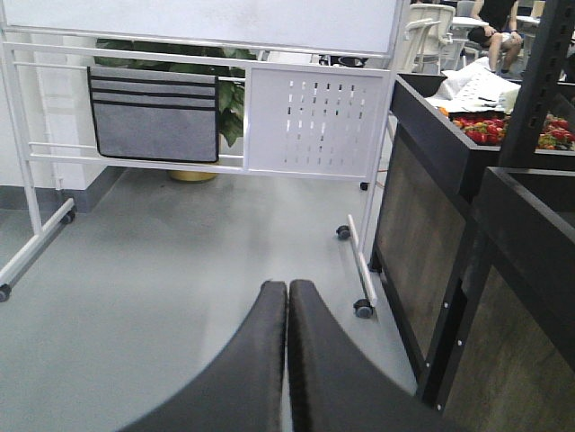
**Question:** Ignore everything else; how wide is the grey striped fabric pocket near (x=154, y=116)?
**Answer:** Close to 41.3 centimetres.

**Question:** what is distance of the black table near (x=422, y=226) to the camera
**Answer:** Roughly 122.5 centimetres.

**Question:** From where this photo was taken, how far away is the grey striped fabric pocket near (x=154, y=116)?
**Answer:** 145.8 centimetres or so.

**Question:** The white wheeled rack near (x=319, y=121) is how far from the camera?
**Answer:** The depth is 147.8 centimetres.

